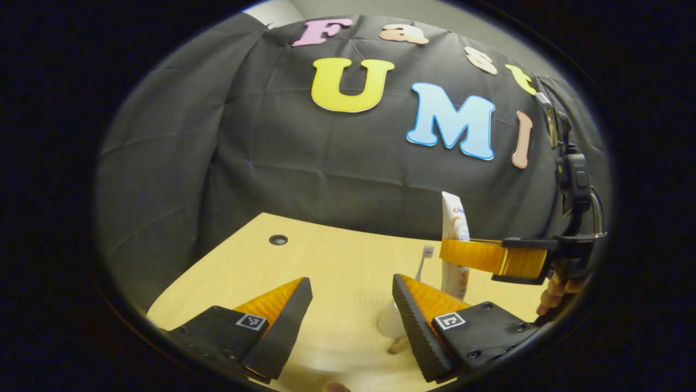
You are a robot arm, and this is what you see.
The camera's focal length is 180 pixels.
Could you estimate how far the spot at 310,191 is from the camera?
72.6 centimeters, roughly.
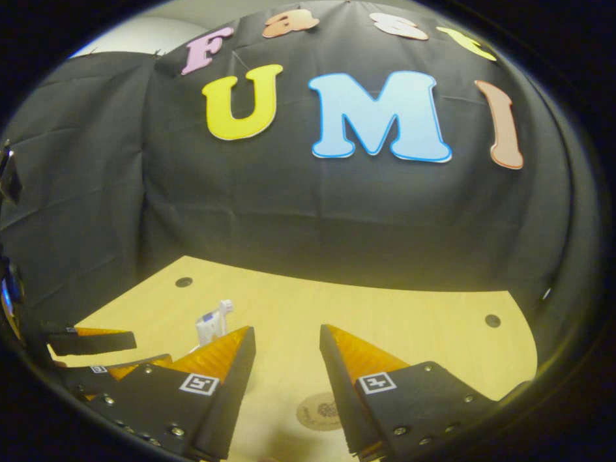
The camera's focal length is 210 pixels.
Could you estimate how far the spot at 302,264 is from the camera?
65.5 centimeters, roughly.
